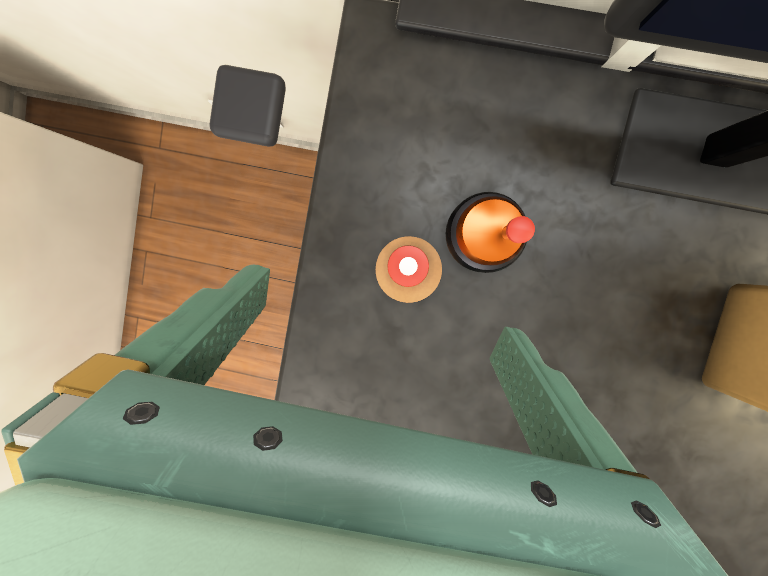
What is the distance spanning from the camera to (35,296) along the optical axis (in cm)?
93.2

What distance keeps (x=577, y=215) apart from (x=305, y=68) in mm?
582

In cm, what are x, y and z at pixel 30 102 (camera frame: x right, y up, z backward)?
(-132.8, 69.7, -120.9)

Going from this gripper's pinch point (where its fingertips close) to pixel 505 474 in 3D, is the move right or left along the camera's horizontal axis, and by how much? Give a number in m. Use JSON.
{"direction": "right", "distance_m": 0.022}

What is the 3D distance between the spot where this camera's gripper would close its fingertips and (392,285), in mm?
289

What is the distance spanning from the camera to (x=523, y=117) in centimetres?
41.6

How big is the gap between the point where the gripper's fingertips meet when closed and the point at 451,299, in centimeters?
30.4

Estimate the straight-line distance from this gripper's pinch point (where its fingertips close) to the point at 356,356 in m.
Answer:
0.318

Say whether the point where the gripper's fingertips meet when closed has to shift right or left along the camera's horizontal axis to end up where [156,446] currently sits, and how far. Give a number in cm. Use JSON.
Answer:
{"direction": "left", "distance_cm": 3.5}

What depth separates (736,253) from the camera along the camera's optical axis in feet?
1.360

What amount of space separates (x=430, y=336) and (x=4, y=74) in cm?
164.3

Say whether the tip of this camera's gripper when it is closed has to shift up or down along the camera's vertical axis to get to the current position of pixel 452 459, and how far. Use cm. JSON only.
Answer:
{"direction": "down", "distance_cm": 1.9}

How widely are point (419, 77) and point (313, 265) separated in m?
0.284

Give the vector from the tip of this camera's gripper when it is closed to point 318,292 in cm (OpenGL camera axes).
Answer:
(-9.3, 0.7, -30.0)

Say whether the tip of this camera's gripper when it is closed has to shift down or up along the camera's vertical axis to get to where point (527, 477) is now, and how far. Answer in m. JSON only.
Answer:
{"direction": "down", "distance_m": 0.023}

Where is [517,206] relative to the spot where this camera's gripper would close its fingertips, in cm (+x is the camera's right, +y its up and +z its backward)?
(16.1, 11.2, -23.7)

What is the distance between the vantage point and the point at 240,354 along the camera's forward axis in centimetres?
124.6

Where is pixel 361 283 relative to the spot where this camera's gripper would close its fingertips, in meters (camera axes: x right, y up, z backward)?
(-0.032, 0.019, -0.295)

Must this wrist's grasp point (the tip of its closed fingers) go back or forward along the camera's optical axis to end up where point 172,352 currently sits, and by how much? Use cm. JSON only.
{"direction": "back", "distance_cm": 6.8}

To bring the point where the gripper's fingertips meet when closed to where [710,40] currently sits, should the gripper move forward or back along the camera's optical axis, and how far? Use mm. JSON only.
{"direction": "forward", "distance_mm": 68}
